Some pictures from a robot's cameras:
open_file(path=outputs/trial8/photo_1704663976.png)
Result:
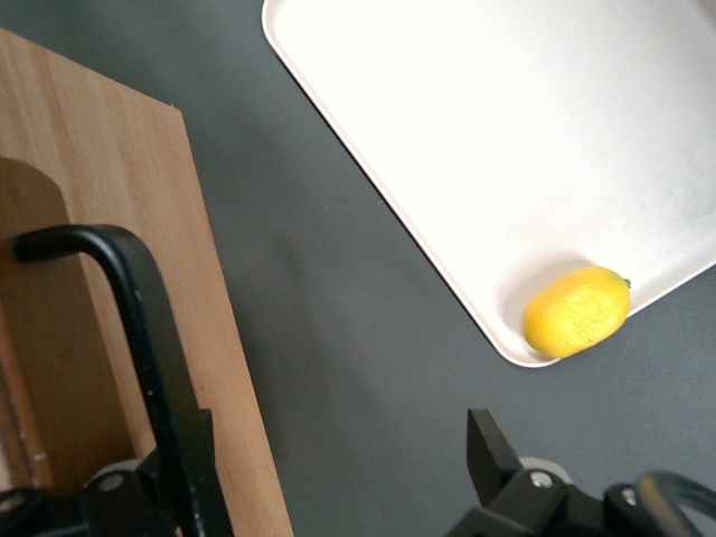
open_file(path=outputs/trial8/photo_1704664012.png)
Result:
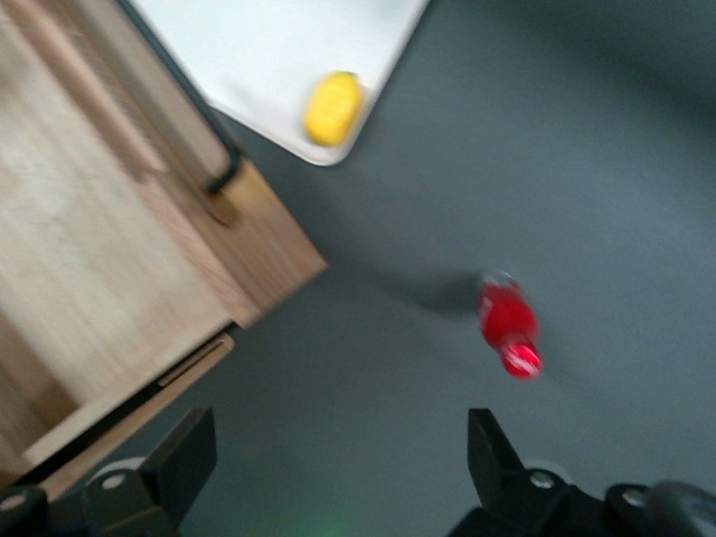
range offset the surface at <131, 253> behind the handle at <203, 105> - 116 mm
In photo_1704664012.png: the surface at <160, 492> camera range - 107 mm
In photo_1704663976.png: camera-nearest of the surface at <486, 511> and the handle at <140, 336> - the surface at <486, 511>
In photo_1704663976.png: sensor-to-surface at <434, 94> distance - 346 mm
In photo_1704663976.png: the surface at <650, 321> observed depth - 344 mm
